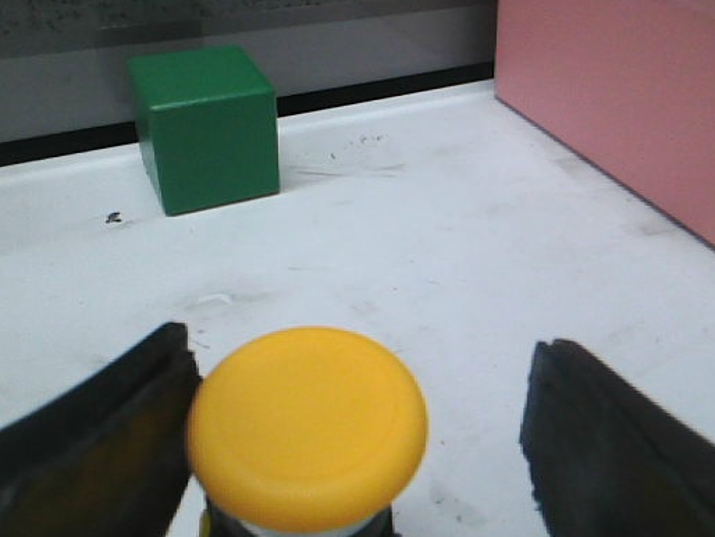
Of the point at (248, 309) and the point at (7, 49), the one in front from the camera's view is the point at (248, 309).
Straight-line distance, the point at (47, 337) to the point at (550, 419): seventeen centimetres.
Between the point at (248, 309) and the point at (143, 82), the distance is ten centimetres.
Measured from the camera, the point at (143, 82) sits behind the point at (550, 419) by sixteen centimetres.
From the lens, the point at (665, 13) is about twenty-four centimetres away.
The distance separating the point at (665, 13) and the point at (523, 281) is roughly eleven centimetres.
